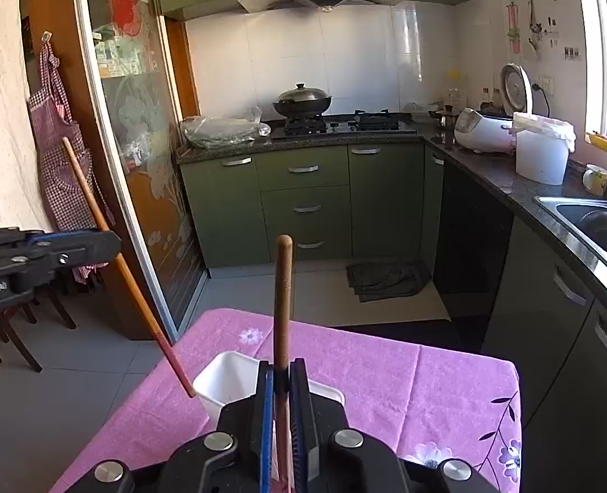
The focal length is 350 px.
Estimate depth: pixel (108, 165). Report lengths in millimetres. Looks like 1137 mm.
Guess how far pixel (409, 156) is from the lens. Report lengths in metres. It's roughly 1.699 m from the lens.
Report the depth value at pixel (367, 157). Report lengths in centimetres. Its depth is about 171.1 cm.
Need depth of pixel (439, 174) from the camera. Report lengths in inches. It's 59.1 in away.
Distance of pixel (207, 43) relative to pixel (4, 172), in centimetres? Straight line: 150.0 cm.
